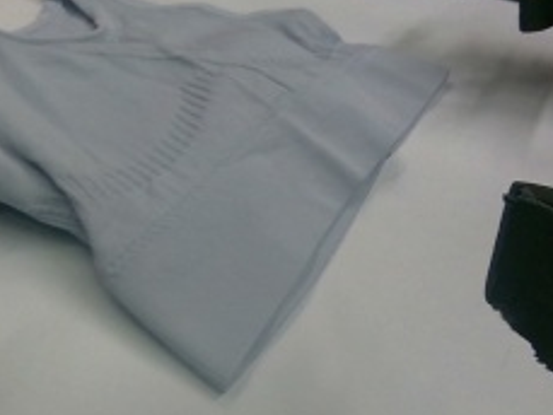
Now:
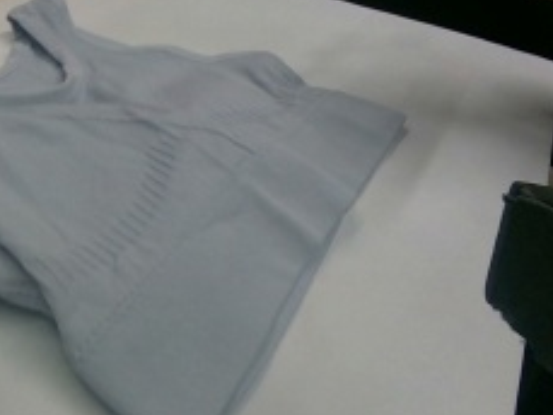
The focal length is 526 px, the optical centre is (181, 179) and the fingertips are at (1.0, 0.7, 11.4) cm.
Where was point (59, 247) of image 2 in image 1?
[92, 168]
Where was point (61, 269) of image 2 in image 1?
[94, 187]
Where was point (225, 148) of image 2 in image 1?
[263, 84]
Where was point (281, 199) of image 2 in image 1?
[321, 135]
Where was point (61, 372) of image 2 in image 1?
[92, 288]
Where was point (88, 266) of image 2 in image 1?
[121, 187]
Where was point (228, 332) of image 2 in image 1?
[267, 258]
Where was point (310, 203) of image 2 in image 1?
[352, 141]
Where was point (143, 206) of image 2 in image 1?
[178, 135]
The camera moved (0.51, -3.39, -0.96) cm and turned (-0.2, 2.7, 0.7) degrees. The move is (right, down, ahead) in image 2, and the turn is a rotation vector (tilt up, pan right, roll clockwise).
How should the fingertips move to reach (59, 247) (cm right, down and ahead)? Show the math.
In image 1: (92, 168)
Lens distortion: small
Corrected for the turn = (92, 168) rotated by (0.2, -2.7, -0.7) degrees = (66, 167)
Parallax in y = 167 - 247 = -80 px
Pixels from centre = 167 - 179 = -12 px
Depth = (focal length · move down - pixels from centre · move ahead) / parallax = (526 · (-3.39) - (-12) · (-0.96)) / (-80) = (-1783.14 - 11.52) / (-80) = -1794.66 / (-80) = 22.4 cm
Right of the camera = (x - centre x) · depth / focal length = (59 - 181) · 22.4 / 526 = -5.2 cm
Down from the camera = (y - centre y) · depth / focal length = (247 - 179) · 22.4 / 526 = 2.9 cm
Offset = (right, down, depth) - fingertips = (-5.2, 2.9, 22.4) - (1.0, 0.7, 11.4) = (-6.2, 2.2, 11.0) cm
Between the fingers? no
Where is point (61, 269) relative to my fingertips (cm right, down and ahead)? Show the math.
In image 1: (94, 187)
Lens distortion: small
Corrected for the turn = (94, 187) rotated by (0.2, -2.7, -0.7) degrees = (68, 186)
Parallax in y = 186 - 269 = -83 px
Pixels from centre = 186 - 179 = 7 px
Depth = (focal length · move down - pixels from centre · move ahead) / parallax = (526 · (-3.39) - 7 · (-0.96)) / (-83) = (-1783.14 - (-6.72)) / (-83) = -1776.42 / (-83) = 21.4 cm
Right of the camera = (x - centre x) · depth / focal length = (61 - 181) · 21.4 / 526 = -4.9 cm
Down from the camera = (y - centre y) · depth / focal length = (269 - 179) · 21.4 / 526 = 3.7 cm
Offset = (right, down, depth) - fingertips = (-4.9, 3.7, 21.4) - (1.0, 0.7, 11.4) = (-5.9, 3.0, 10.0) cm
Between the fingers? no
